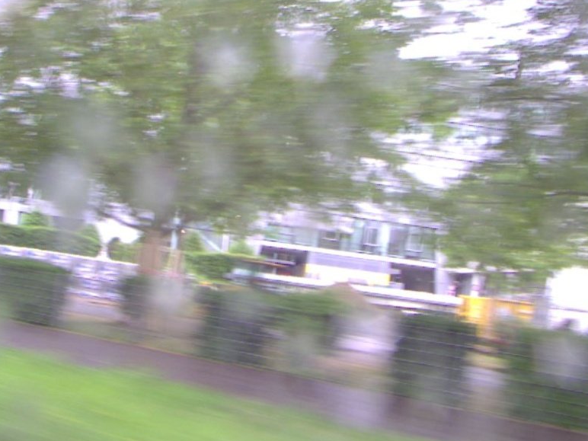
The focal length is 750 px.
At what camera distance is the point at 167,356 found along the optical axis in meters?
15.3

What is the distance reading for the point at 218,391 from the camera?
10.5 metres

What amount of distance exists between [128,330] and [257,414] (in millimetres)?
11425

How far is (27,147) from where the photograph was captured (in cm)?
1984

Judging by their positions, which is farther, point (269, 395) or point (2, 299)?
point (2, 299)

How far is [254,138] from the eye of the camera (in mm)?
17360

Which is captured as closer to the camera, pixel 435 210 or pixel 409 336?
pixel 409 336

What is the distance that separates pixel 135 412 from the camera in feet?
24.7

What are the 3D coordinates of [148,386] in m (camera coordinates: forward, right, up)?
(10.78, -2.13, -2.35)

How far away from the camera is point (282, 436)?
302 inches

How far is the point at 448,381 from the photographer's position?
13.2 metres

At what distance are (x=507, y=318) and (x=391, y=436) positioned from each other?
28.3 m

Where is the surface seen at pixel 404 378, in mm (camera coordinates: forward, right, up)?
(13578, 1996, -2769)

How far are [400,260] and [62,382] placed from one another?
72.5 m

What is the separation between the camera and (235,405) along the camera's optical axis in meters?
10.0

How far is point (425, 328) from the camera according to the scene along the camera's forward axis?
13517mm

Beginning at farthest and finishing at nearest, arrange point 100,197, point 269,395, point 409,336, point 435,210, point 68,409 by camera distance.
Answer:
point 100,197 > point 435,210 > point 409,336 > point 269,395 > point 68,409

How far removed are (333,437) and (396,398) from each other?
531cm

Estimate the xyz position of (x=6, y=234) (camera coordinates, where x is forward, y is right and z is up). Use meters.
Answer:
(46.14, -17.93, -0.85)

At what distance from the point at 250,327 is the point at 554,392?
20.3 feet

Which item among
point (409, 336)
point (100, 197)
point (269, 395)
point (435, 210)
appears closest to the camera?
point (269, 395)

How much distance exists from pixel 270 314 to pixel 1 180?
33.1 feet
